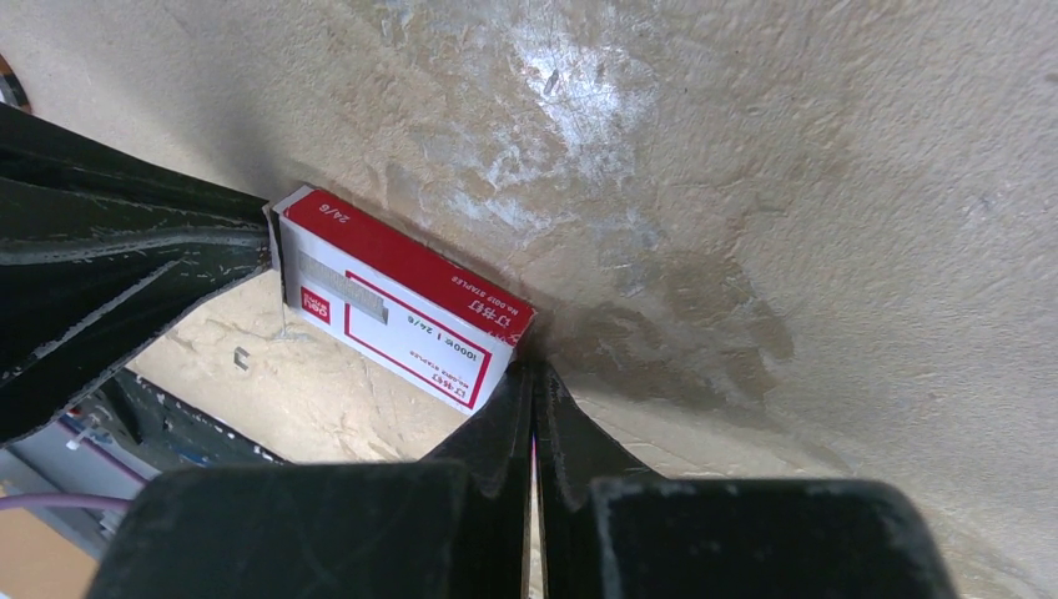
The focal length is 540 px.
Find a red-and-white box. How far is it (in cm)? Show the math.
Pixel: (409, 308)
Edges: (274, 234), (507, 364)
Size in pixels = √((507 - 274)² + (364 - 234)²) = 267 px
Physical size ≈ 7.0 cm
Depth = focal length × physical size / size in pixels = 540 × 7.0 / 267 = 14.2 cm
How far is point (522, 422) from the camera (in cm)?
9.9
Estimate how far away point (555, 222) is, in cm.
11.8
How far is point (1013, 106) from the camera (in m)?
0.073
